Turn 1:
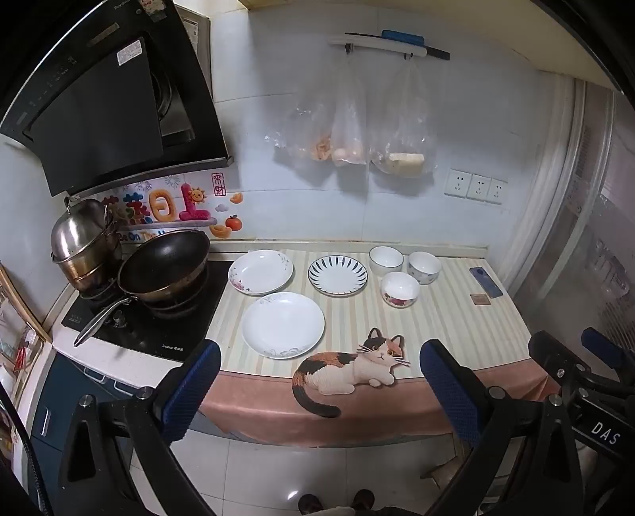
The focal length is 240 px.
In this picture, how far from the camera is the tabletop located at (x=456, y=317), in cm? Roughly 65 cm
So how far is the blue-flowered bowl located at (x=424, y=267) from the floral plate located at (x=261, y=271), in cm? Roughly 54 cm
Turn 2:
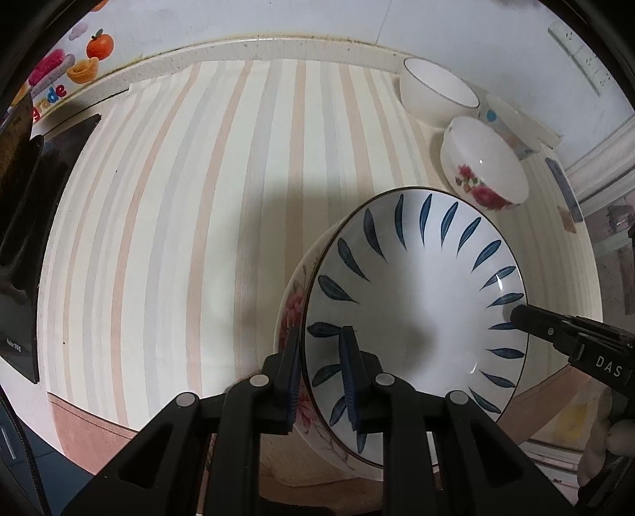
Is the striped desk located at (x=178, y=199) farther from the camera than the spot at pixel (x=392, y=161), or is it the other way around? The spot at pixel (x=392, y=161)
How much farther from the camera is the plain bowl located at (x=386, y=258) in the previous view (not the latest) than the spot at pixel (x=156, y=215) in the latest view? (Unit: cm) 58 cm
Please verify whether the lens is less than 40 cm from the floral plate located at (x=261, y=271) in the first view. No
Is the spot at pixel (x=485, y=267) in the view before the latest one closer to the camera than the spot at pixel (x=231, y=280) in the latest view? No
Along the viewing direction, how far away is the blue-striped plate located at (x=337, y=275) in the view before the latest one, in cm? Roughly 78 cm
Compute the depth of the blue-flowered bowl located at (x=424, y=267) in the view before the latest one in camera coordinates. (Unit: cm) Roughly 76 cm
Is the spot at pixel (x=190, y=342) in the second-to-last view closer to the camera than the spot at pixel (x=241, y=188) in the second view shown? No
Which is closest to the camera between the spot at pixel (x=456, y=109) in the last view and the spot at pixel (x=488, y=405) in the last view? The spot at pixel (x=488, y=405) in the last view
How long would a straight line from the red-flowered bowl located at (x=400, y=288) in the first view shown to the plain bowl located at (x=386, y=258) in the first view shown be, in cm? Roughly 13 cm
